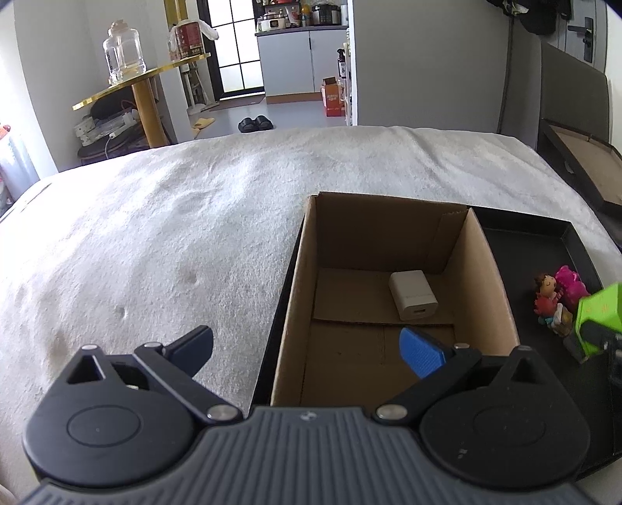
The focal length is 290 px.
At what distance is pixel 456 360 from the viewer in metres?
0.083

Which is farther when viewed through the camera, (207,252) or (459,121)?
(459,121)

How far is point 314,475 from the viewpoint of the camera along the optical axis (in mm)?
42

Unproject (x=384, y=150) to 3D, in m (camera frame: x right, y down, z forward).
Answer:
(0.164, -0.227, 0.563)

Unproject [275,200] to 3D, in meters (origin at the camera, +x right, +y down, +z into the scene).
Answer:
(-0.050, -0.092, 0.451)

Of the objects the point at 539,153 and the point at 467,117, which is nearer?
the point at 539,153

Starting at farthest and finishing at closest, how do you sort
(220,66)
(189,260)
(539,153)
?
1. (220,66)
2. (539,153)
3. (189,260)

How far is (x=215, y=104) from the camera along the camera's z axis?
2753mm

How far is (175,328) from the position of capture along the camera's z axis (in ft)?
0.921

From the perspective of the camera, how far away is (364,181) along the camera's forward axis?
0.479 m

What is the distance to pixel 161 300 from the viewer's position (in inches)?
12.24

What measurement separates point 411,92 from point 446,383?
1.635 m

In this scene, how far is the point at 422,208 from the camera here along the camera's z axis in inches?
9.59

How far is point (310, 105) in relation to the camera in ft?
7.662

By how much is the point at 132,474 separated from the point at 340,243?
0.879 ft

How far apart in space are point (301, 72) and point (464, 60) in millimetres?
1591

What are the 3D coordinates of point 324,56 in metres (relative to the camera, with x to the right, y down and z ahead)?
(0.159, -1.796, 2.117)

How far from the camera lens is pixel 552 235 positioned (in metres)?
0.323

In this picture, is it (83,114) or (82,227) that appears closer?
(82,227)

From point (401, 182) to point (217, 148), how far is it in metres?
0.451

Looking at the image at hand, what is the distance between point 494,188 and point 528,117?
1.194 metres

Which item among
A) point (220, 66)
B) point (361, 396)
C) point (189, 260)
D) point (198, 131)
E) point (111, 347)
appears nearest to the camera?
point (361, 396)

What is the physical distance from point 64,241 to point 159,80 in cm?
133.9
